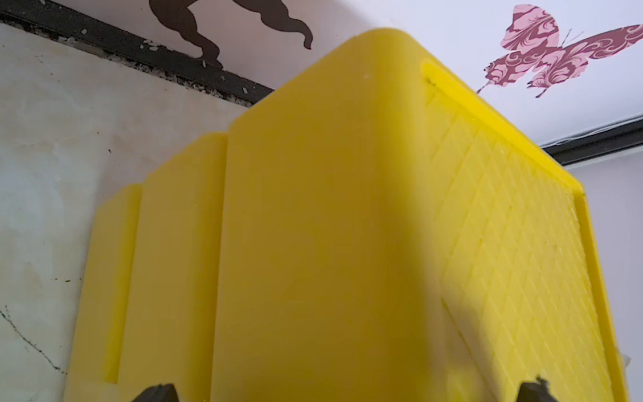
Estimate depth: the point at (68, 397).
Depth: 0.207 metres.
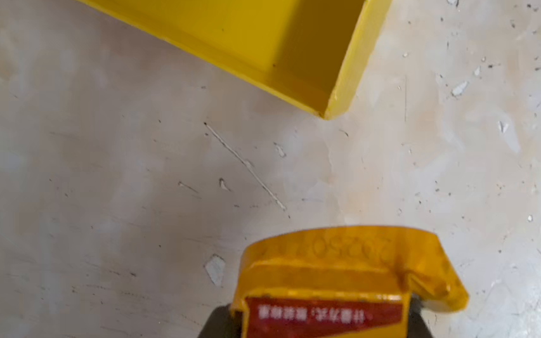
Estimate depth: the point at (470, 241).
Depth: 0.193 metres.
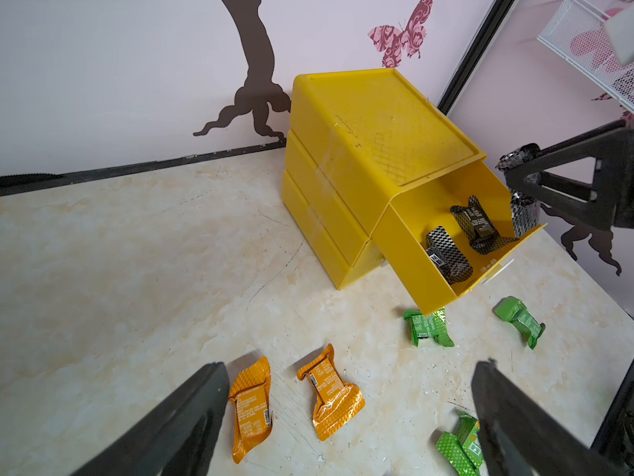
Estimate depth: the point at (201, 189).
Depth: 0.489 metres.
